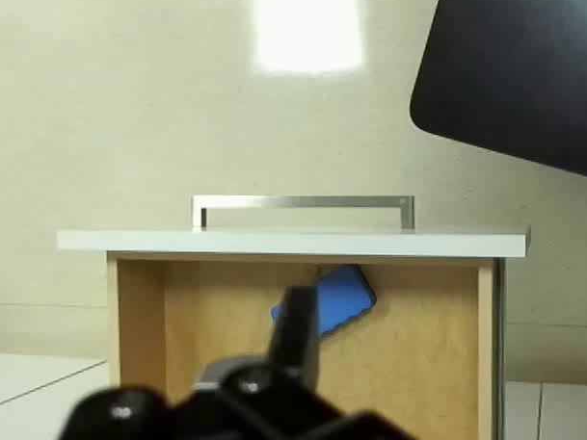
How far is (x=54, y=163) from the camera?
1.564m

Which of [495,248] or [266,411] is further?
[495,248]

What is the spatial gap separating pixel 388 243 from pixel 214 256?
6.66 inches

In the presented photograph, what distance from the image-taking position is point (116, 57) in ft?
4.931

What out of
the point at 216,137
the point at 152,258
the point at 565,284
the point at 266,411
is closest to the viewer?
the point at 266,411

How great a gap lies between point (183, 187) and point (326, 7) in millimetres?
458

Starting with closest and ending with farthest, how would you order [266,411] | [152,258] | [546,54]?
1. [266,411]
2. [546,54]
3. [152,258]

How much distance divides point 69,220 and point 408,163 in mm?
732

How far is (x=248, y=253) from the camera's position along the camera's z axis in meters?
0.654

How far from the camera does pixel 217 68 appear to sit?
1436 mm

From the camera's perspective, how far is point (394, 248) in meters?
0.613

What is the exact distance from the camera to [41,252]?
158.6cm

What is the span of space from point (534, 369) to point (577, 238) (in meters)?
0.258

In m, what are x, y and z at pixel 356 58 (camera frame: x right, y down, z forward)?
(0.120, -0.307, 1.342)

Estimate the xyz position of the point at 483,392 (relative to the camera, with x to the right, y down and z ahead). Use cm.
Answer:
(18.4, 16.8, 66.7)

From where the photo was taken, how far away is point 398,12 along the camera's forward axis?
1308 mm

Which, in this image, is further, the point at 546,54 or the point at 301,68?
the point at 301,68

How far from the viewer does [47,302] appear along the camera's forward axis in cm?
158.6

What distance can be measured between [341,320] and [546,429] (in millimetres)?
474

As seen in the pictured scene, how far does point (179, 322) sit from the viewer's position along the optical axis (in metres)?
0.814

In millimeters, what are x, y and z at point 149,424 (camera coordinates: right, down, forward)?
(-21, 30, 106)

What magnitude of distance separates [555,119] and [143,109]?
1091 millimetres

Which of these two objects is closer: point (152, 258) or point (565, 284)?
point (152, 258)
